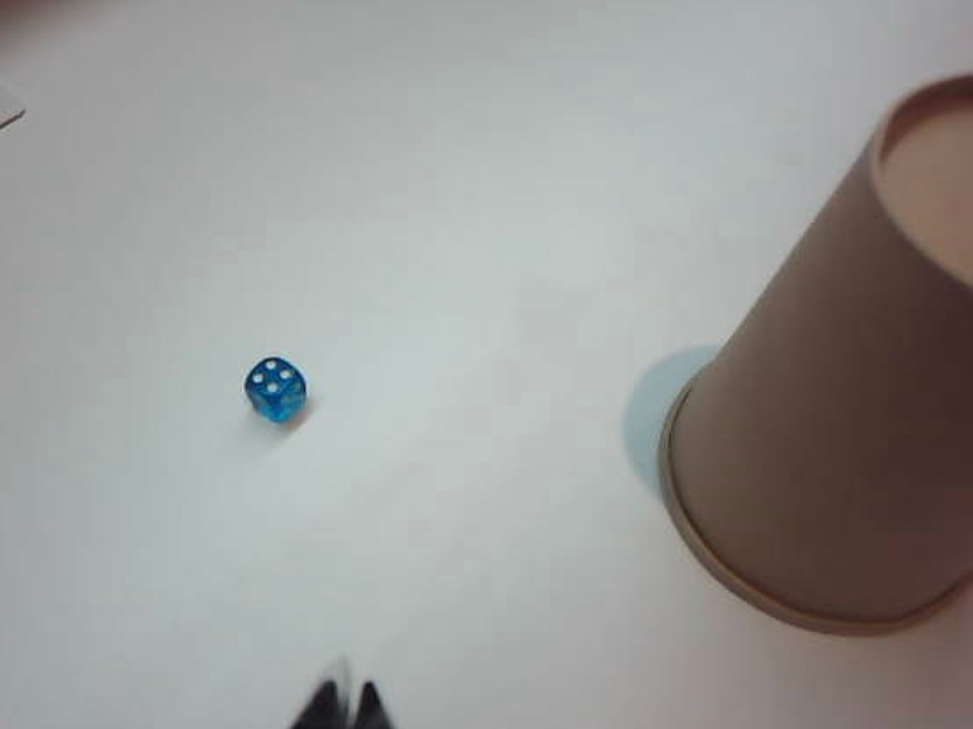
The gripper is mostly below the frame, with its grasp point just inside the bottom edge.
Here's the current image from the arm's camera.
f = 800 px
[INFO] fingertips to the cup near column 346, row 689 along approach axis: 5.5 cm
